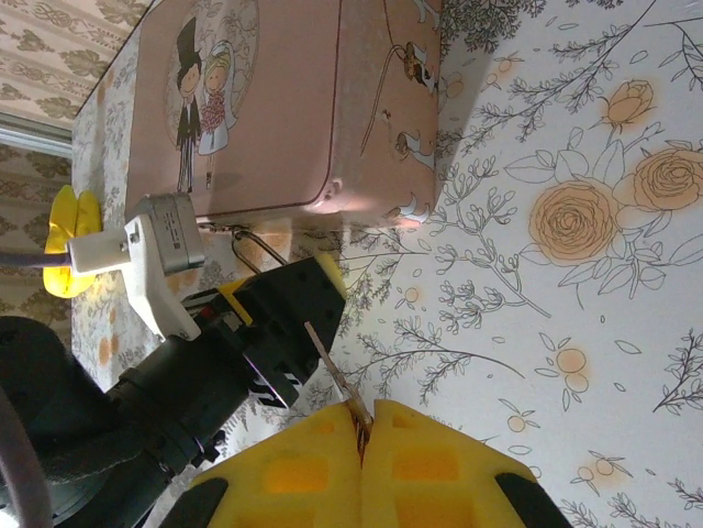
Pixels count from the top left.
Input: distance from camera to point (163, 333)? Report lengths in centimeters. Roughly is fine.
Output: 23
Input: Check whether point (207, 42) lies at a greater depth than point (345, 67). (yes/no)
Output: yes
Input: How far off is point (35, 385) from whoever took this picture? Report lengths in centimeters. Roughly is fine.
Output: 14
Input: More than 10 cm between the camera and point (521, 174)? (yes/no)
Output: yes
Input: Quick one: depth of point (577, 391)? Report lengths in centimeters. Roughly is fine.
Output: 20
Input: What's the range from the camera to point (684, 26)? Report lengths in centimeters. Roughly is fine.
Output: 18
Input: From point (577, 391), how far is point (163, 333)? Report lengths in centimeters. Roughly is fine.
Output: 21
